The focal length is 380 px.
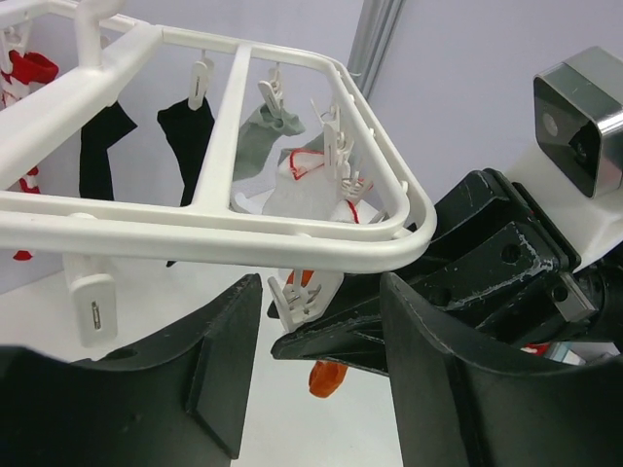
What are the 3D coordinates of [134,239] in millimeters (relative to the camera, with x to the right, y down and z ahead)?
(-60, 2, 126)

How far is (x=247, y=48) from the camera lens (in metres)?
0.335

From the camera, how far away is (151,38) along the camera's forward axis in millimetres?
304

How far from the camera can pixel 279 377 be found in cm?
54.9

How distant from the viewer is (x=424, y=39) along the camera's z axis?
0.766 meters

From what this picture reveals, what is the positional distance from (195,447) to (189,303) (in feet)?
1.825

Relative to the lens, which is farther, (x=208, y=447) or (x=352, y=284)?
(x=352, y=284)

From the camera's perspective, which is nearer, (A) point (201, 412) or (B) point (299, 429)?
(A) point (201, 412)

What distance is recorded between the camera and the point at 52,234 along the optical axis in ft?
0.391

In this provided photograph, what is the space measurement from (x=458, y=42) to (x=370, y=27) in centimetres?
18.3

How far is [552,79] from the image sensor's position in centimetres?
13.8

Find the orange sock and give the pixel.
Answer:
(326, 379)

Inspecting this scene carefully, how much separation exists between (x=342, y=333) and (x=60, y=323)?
51.1 cm

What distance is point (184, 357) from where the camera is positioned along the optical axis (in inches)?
2.78

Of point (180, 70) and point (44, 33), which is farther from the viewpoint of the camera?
point (180, 70)

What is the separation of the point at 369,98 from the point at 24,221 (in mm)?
870

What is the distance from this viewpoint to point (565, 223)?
0.156 meters

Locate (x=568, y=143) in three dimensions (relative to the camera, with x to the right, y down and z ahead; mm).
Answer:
(96, -34, 143)
